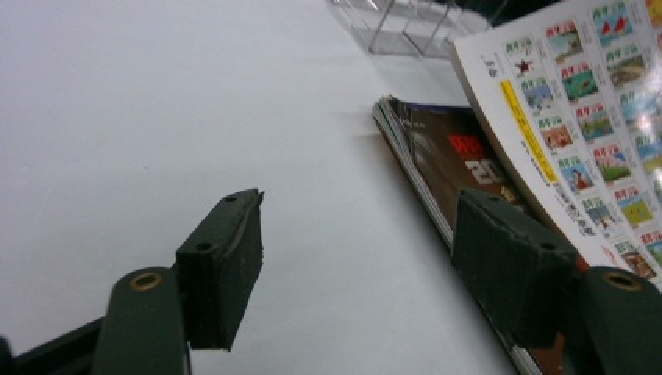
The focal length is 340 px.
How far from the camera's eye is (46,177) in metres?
0.170

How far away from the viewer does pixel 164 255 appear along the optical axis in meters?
0.169

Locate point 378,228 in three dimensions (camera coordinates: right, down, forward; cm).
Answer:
(3.3, 2.8, 23.1)

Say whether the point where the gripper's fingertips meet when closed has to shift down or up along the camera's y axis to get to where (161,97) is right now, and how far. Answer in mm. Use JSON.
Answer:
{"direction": "up", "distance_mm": 69}

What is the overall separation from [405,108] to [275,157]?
0.385 feet

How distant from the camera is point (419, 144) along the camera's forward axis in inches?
10.21

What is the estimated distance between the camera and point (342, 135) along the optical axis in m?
0.275

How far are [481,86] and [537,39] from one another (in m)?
0.073

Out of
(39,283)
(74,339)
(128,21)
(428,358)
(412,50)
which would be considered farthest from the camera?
(412,50)

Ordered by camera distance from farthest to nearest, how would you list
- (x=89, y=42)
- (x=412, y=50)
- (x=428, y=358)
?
(x=412, y=50) → (x=89, y=42) → (x=428, y=358)

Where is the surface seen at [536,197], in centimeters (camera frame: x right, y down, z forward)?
(15.9, 0.7, 26.0)

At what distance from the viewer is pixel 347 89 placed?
1.036ft

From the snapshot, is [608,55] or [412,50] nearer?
[608,55]

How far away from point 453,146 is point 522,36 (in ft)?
0.427

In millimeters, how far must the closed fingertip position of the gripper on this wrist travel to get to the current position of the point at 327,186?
124

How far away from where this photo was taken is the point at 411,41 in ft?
1.378

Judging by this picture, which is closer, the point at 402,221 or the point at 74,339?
the point at 74,339

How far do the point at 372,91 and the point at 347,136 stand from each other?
0.081 meters

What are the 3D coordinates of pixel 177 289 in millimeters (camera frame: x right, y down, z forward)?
(-29, 19, 64)

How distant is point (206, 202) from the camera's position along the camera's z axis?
19.5 cm

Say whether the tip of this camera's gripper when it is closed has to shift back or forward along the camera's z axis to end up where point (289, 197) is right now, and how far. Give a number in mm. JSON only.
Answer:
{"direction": "forward", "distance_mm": 105}

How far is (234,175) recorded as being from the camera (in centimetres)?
21.3

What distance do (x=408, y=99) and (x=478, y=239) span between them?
28.2 centimetres

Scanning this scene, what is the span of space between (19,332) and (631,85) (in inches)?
17.76

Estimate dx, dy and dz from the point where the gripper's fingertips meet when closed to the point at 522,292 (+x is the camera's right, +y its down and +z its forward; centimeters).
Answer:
(3.1, 1.5, -4.3)

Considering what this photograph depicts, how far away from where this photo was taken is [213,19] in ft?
1.002

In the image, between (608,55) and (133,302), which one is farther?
(608,55)
